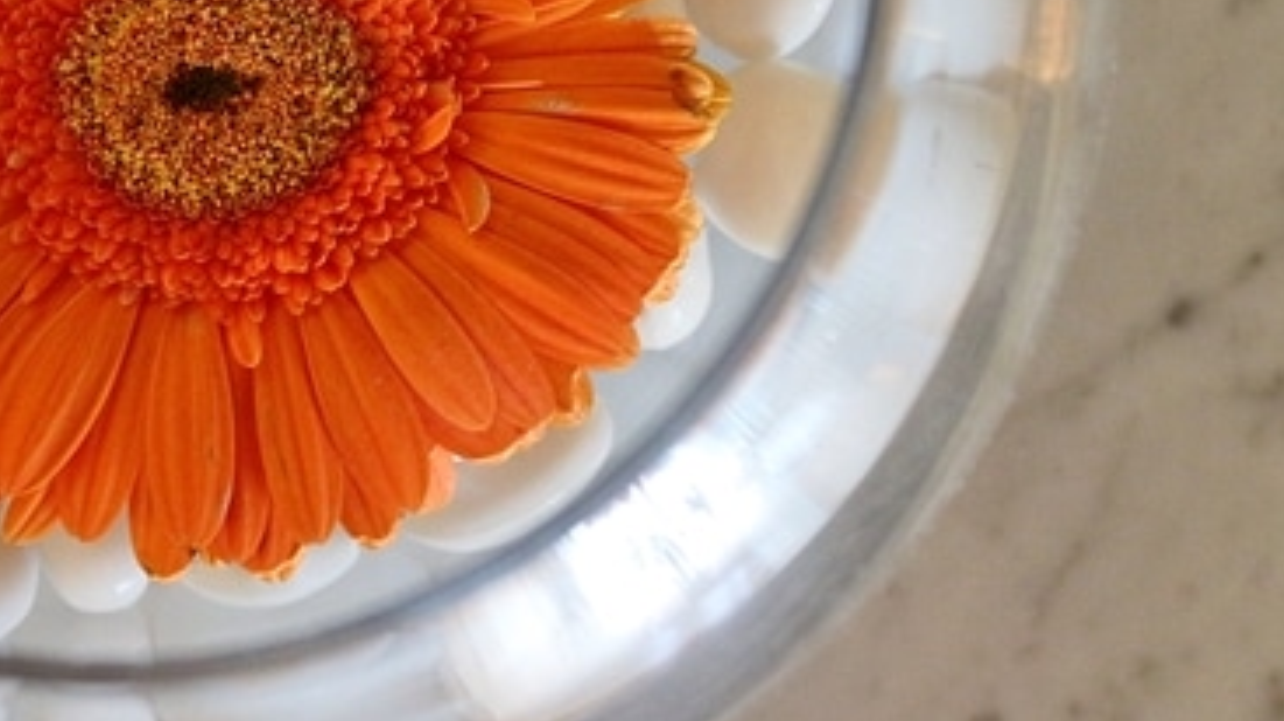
How far is point (809, 498) away from the yellow pollen center at (211, 89), in cm? 9.1 cm
Please determine how far apart the flower petal at (187, 439) and the orange gerbera daisy at (215, 85) are. Measure in cm. 3.6 cm
What's the distance from my viewpoint to the flower petal at (187, 439), in cm? 32.6 cm
Distance of the orange gerbera daisy from the lens, in cm? 31.9 cm
What's the depth to the yellow pollen center at (211, 89), in cm? 32.0 cm
How far is point (1163, 320) from me, looking through this camera, in cm? 39.1 cm
